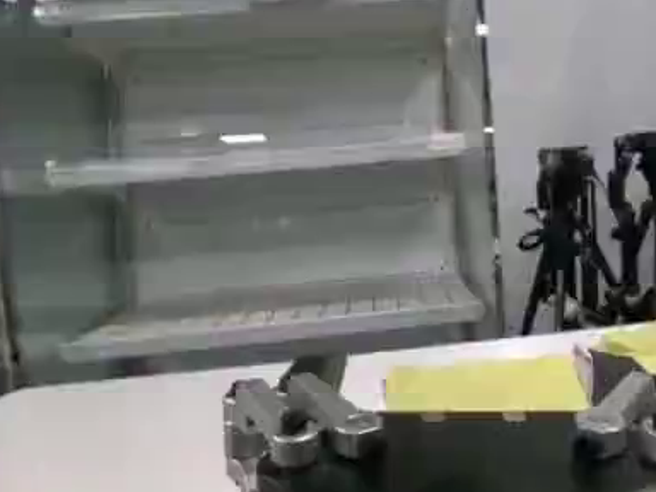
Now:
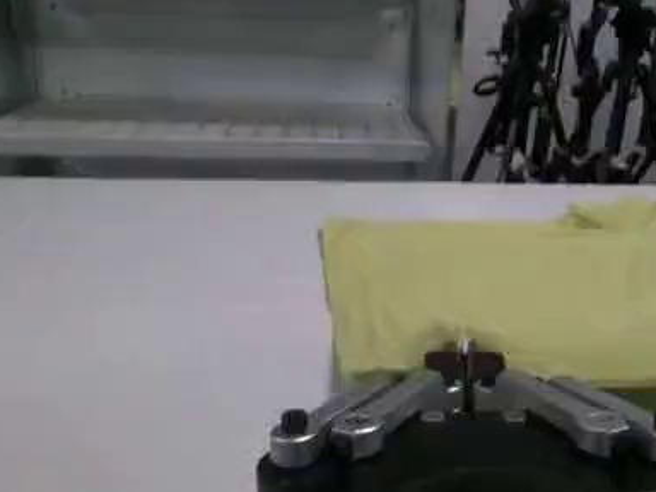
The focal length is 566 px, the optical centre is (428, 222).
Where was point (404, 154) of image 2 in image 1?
[459, 315]
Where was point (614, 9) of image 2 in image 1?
[636, 155]
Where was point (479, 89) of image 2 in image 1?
[524, 244]
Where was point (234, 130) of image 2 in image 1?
[303, 313]
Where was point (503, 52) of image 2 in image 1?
[540, 208]
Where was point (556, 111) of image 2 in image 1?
[599, 255]
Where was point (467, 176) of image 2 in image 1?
[524, 330]
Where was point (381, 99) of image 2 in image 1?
[434, 266]
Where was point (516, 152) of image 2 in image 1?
[568, 299]
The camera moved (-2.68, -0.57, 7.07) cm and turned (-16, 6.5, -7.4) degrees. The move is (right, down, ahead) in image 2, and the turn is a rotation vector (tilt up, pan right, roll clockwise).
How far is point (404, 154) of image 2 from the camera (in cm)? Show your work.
Same point in image 1: (459, 315)
Lens distortion: small
Corrected for the turn = (459, 315) rotated by (16, -6.5, 7.4) degrees = (393, 155)
Parallax in x = 393 − 404 = -11 px
Pixels from centre = 393 − 428 = -35 px
Depth = (focal length × move right − pixels from centre × move ahead) / parallax = (566 × (-2.68) − (-35) × 7.07) / (-11) = (-1516.88 − (-247.45)) / (-11) = -1269.43 / (-11) = 115.4 cm
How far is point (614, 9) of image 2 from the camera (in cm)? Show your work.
Same point in image 1: (636, 155)
Lens distortion: small
Corrected for the turn = (636, 155) rotated by (16, -6.5, 7.4) degrees = (594, 16)
Parallax in x = 594 − 614 = -20 px
Pixels from centre = 594 − 428 = 166 px
Depth = (focal length × move right − pixels from centre × move ahead) / parallax = (566 × (-2.68) − 166 × 7.07) / (-20) = (-1516.88 − 1173.62) / (-20) = -2690.5 / (-20) = 134.5 cm
